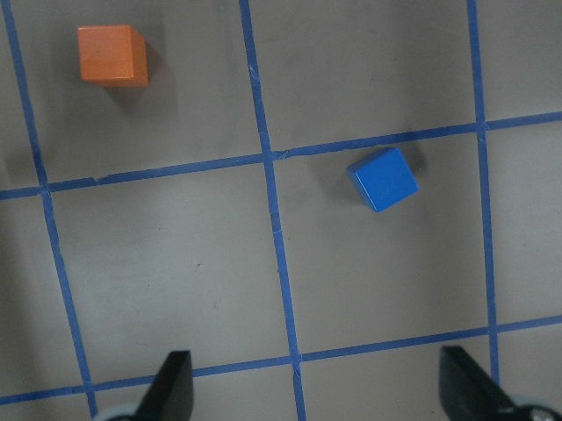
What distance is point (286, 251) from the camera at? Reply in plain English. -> Point (286, 251) sits about 464 mm away.
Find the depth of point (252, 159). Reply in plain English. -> Around 447 mm.
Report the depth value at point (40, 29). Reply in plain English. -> I'd estimate 420 mm.
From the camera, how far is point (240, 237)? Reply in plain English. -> Somewhere near 459 mm.
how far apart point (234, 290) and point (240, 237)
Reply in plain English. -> Somewhere around 63 mm.
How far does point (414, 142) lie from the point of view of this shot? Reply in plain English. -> 450 mm.
